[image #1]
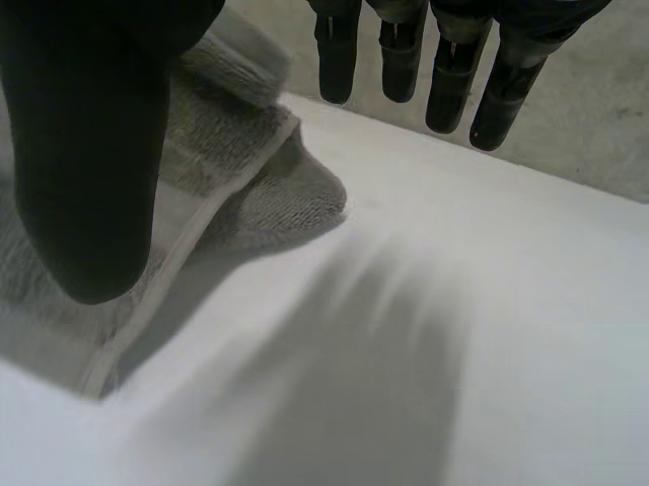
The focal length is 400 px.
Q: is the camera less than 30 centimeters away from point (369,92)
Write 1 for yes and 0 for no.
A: 0
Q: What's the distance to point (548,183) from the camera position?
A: About 55.0 centimeters.
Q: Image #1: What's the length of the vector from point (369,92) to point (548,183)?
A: About 31.0 centimeters.
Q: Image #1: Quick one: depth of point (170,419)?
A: About 14.9 centimeters.
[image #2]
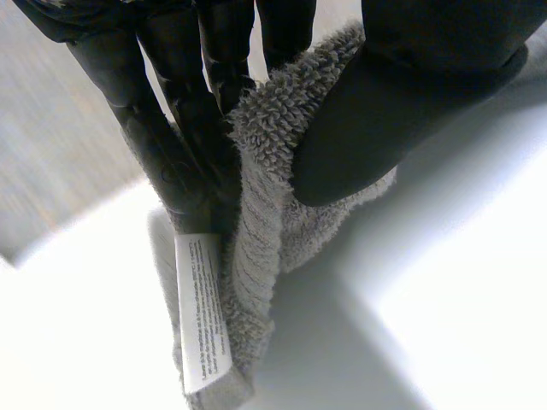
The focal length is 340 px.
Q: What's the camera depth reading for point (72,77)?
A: About 49.2 centimeters.
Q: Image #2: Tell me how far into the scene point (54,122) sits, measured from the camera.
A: About 50.3 centimeters.
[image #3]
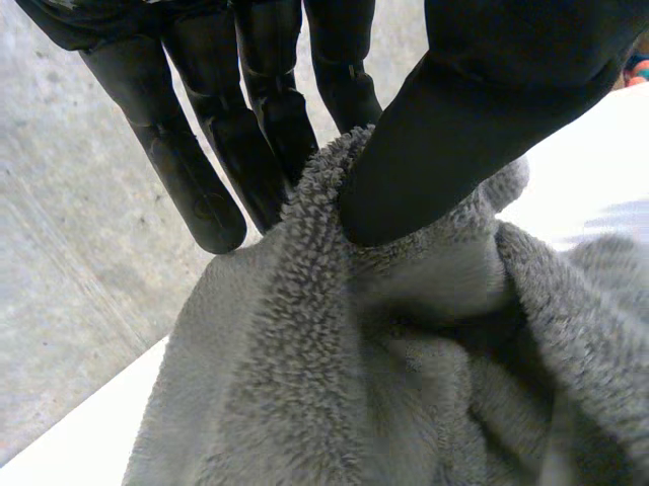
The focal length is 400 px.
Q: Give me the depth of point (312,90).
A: About 74.6 centimeters.
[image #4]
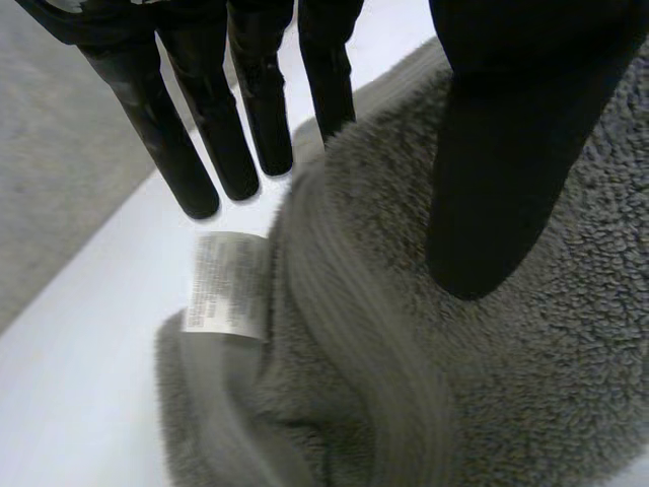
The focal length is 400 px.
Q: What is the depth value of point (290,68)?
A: About 51.8 centimeters.
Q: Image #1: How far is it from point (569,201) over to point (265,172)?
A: About 42.0 centimeters.
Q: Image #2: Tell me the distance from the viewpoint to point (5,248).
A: About 53.9 centimeters.
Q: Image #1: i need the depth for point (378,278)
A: About 25.5 centimeters.
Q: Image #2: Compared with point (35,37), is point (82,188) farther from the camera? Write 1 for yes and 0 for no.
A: 1
